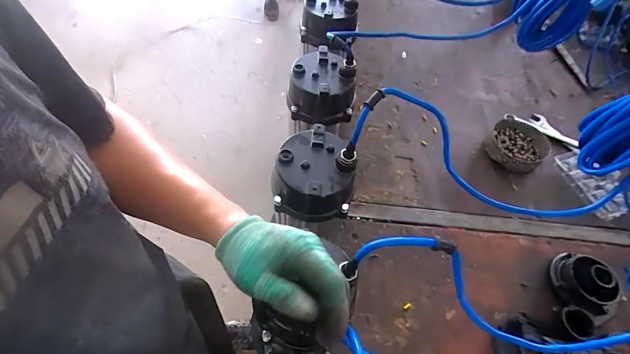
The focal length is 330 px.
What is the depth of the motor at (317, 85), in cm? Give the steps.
Endpoints: (322, 45), (322, 124)
Real span ~ 13.7 cm
Apparent span = 124 - 45 = 79 px
Depth = focal length * real span / apparent span = 330 * 13.7 / 79 = 57.2 cm
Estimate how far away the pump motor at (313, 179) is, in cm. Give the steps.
Endpoints: (316, 124), (315, 222)
Real span ~ 14.0 cm
Apparent span = sqrt((316 - 315)**2 + (222 - 124)**2) = 98 px
Depth = focal length * real span / apparent span = 330 * 14.0 / 98 = 47.1 cm
